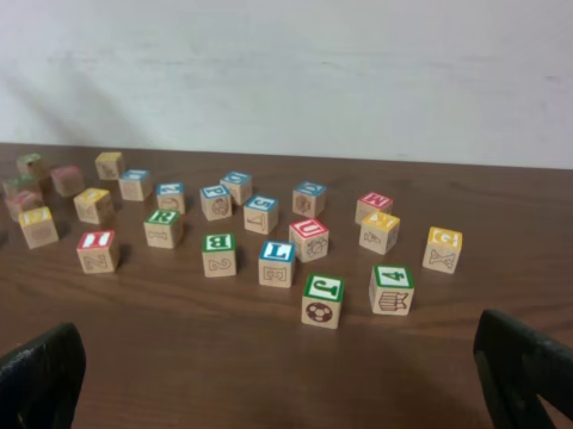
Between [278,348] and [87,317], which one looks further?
[87,317]

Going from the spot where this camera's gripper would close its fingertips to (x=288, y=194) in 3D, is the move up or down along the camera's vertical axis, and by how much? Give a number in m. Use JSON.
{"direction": "up", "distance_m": 0.060}

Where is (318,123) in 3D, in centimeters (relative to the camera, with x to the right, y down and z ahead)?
(4.8, -14.0, 59.6)

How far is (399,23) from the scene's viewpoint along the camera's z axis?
0.52 meters

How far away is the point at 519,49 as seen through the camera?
52.2 cm

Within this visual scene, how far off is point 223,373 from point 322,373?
72 millimetres

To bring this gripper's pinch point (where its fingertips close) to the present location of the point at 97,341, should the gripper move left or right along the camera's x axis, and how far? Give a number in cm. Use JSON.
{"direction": "left", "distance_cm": 14.7}

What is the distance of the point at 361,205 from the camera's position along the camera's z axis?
440mm

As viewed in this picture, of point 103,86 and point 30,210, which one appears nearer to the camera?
point 30,210

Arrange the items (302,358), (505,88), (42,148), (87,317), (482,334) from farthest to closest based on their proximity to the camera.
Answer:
(42,148), (505,88), (87,317), (302,358), (482,334)

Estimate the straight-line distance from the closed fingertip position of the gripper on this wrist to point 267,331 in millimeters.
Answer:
229

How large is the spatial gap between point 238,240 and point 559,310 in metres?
0.30

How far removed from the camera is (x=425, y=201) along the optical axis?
1.646ft

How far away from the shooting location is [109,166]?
0.53 meters

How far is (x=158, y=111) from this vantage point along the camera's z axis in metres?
0.61

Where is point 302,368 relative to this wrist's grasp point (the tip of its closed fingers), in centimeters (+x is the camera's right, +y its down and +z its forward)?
(1.6, 7.9, 19.1)

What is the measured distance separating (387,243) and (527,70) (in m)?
0.34

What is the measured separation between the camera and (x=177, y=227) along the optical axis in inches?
16.12

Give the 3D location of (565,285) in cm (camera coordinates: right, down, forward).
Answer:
(26.0, 6.6, 37.1)

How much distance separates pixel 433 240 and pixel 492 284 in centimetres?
6.6

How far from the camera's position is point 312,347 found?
0.995 ft

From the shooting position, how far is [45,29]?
1.850 ft

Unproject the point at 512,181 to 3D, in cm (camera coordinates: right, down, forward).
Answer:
(31.8, -4.6, 55.6)

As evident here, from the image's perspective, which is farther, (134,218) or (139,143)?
(139,143)

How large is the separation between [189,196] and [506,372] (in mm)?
458

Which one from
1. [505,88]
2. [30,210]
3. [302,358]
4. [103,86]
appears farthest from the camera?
[103,86]
